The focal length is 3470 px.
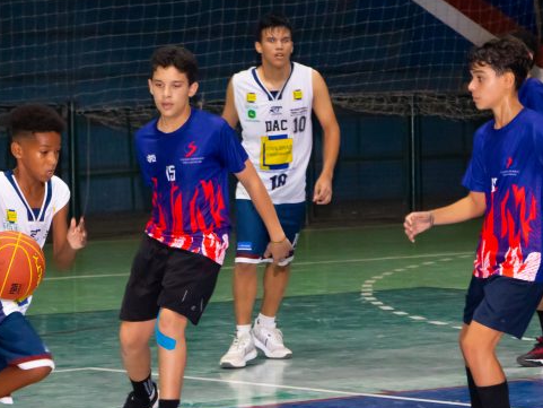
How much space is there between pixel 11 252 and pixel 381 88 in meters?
36.3

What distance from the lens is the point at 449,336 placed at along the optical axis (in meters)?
24.1

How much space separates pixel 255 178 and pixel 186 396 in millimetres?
2975

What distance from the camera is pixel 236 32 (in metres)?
48.6

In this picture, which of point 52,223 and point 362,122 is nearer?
point 52,223

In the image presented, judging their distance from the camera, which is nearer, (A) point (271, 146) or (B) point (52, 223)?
(B) point (52, 223)

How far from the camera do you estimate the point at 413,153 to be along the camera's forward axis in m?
46.0

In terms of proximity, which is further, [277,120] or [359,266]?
[359,266]

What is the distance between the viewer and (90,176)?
46.4 meters

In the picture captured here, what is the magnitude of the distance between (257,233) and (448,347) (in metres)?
1.72

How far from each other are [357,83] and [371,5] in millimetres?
1195

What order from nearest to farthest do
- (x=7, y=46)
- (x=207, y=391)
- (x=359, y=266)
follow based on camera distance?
(x=207, y=391) → (x=359, y=266) → (x=7, y=46)

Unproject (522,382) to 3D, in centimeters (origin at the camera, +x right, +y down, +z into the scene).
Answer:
(145, 103, 2007)

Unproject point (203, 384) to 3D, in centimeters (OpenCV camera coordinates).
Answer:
(-39, 105, 2017)

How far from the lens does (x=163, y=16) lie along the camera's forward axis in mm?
47639

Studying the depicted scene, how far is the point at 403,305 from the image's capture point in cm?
2788

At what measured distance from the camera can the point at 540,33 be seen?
4956 centimetres

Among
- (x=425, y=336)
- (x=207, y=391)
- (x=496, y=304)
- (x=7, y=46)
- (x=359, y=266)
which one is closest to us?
(x=496, y=304)

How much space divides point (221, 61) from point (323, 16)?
208 centimetres

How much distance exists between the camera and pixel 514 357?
22.2m

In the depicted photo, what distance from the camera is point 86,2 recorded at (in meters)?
47.3

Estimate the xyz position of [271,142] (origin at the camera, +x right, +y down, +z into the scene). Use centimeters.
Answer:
(0, -40, 2253)

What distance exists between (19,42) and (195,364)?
80.5ft
